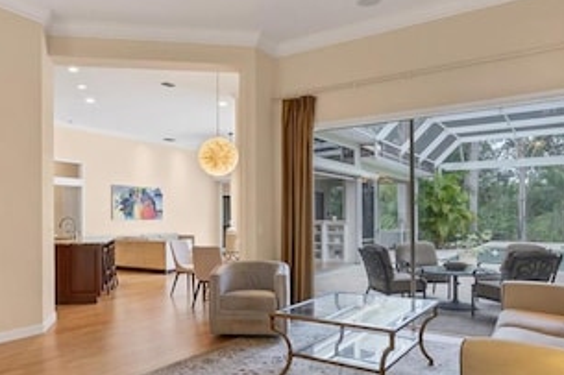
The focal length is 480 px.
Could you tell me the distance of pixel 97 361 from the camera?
3956 millimetres

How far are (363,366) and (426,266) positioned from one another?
10.7 feet

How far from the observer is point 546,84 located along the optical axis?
15.6 feet

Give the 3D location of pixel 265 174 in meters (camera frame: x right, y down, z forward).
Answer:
(-0.25, -0.14, 5.95)

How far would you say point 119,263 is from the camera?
1076 cm

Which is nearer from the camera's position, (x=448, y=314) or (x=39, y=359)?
(x=39, y=359)

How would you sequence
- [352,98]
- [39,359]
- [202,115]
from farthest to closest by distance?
[202,115], [352,98], [39,359]

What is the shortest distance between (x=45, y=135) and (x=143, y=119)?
15.8ft

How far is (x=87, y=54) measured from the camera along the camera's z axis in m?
5.21

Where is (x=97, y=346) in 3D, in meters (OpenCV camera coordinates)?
(-1.82, 1.56, 4.40)

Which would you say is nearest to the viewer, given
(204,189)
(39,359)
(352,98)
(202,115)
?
(39,359)

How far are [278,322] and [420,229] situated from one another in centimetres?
258

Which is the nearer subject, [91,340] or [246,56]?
[91,340]

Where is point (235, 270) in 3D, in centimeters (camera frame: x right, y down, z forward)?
(-55, 94, 528)

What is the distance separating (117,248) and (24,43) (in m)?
6.73

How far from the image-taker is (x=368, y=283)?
636cm

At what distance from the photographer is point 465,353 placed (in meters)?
2.29

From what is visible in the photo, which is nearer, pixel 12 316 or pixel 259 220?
pixel 12 316

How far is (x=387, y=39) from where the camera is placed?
5534 mm

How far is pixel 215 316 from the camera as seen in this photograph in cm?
486

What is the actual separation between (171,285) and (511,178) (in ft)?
18.9

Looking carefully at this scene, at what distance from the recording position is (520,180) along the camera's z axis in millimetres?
5751

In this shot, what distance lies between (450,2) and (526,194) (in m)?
2.25
